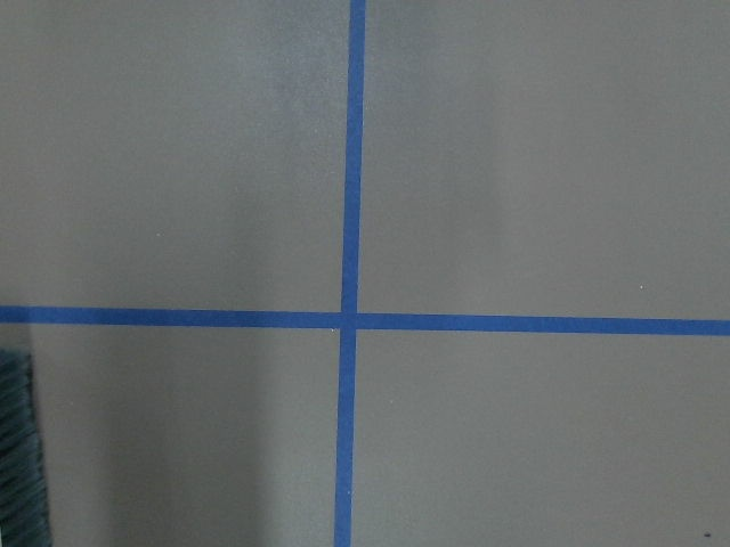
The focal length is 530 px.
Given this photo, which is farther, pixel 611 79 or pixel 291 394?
pixel 611 79

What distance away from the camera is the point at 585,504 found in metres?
0.33

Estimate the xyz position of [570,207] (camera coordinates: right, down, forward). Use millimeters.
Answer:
(130, -41, 336)

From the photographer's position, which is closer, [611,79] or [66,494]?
[66,494]

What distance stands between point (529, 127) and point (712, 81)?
0.13 m

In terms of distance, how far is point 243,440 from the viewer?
0.32m

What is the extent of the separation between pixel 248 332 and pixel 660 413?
26.5 cm

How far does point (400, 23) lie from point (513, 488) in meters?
0.30

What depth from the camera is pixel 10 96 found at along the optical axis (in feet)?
1.04

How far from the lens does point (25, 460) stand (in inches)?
11.84

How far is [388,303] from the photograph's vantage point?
32.6 cm

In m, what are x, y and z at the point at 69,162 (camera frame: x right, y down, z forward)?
(-0.179, -0.066, 0.317)

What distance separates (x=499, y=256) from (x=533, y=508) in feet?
0.52

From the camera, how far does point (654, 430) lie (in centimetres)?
33.4

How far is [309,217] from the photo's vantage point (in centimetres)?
32.5

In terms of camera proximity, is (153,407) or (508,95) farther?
(508,95)

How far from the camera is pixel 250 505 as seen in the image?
31.5 cm

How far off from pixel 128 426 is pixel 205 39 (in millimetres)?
240

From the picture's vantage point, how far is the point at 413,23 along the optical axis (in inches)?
13.21

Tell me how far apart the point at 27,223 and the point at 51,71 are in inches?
3.71

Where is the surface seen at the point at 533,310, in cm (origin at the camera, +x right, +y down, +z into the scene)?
(10.5, 2.4, 33.2)
